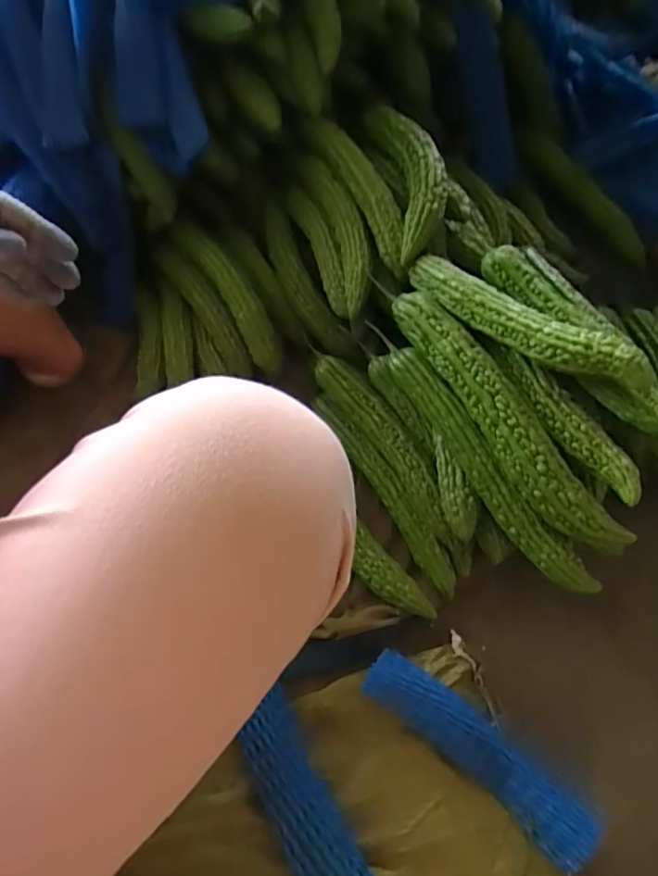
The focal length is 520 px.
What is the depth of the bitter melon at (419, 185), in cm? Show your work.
Edges: (378, 105), (418, 257)
Actual span ≈ 19.2 cm
Span in pixels = √((418 - 378)² + (257 - 105)²) = 157 px
Depth = focal length · actual span / span in pixels = 520 · 19.2 / 157 = 63.6 cm
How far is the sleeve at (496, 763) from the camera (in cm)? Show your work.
Edges: (377, 659), (591, 856)
Actual span ≈ 28.2 cm
Span in pixels = √((591 - 377)² + (856 - 659)²) = 291 px
Depth = focal length · actual span / span in pixels = 520 · 28.2 / 291 = 50.4 cm
